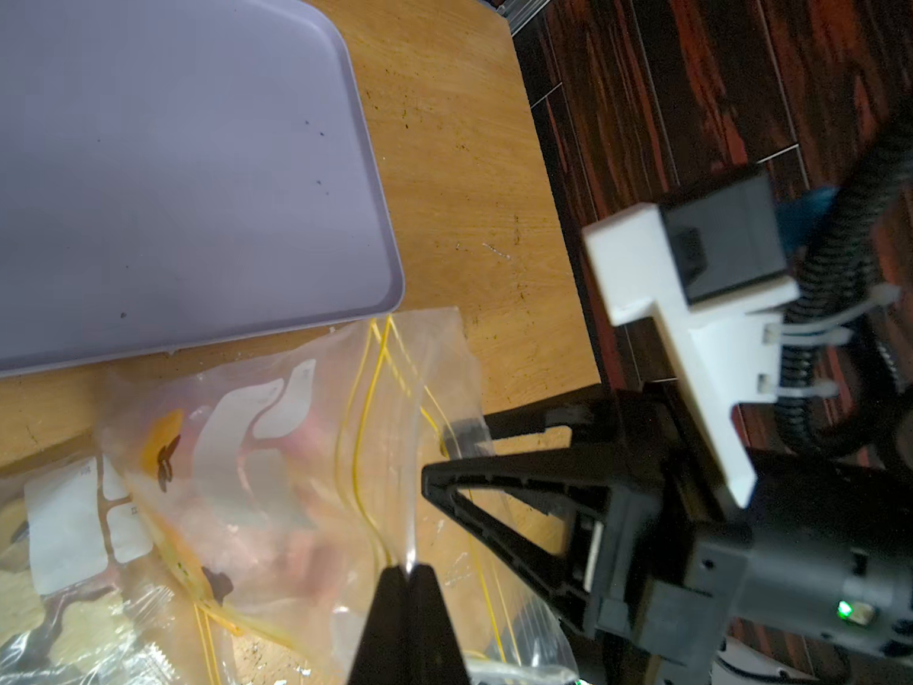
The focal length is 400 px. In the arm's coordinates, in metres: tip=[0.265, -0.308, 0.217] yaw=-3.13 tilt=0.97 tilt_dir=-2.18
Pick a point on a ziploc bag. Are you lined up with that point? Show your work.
Ziploc bag: pixel (0, 594)
Spot straight below the gripper: (351, 571)
Offset right in the image ≈ -0.077 m
Offset up in the image ≈ -0.020 m
Image right, in the arm's axes = (cos(yaw), sin(yaw)) = (cos(-3.13), sin(-3.13)) = (-1.000, -0.012)
Image up, in the arm's axes = (-sin(yaw), cos(yaw)) = (0.012, -1.000)
Move = offset right * image right + offset up * image up = -0.077 * (-1.000, -0.012) + (-0.020) * (0.012, -1.000) = (0.077, 0.021) m
Target = tip + move = (0.265, -0.308) + (0.077, 0.021) = (0.342, -0.287) m
Distance to move = sqrt(0.077^2 + 0.021^2) = 0.080 m
Lined up (within 0.02 m)? 0.080 >= 0.02, so no
